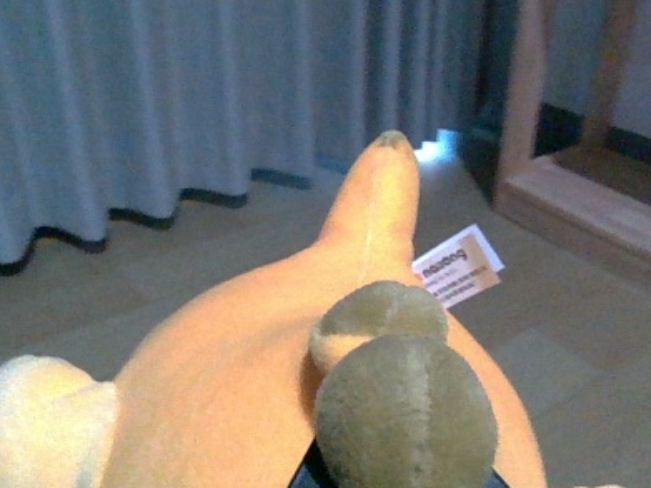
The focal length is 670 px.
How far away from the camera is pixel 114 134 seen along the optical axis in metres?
1.104

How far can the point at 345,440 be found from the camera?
7.2 cm

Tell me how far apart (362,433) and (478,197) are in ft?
4.191

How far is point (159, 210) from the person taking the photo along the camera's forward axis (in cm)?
115.6

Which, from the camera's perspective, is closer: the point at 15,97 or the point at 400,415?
the point at 400,415

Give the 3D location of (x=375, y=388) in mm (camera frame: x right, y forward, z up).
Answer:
(5, 72, -16)

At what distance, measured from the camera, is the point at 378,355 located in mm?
74

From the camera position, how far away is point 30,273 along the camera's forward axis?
110.0 cm

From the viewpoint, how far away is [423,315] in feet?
0.288

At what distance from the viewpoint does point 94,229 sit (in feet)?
3.594

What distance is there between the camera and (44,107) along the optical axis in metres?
1.004

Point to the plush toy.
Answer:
(242, 417)

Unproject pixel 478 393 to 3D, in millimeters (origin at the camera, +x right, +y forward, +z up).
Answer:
(17, 73, -17)

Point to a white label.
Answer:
[457,267]

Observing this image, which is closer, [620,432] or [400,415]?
[400,415]

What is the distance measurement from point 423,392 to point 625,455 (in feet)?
2.701
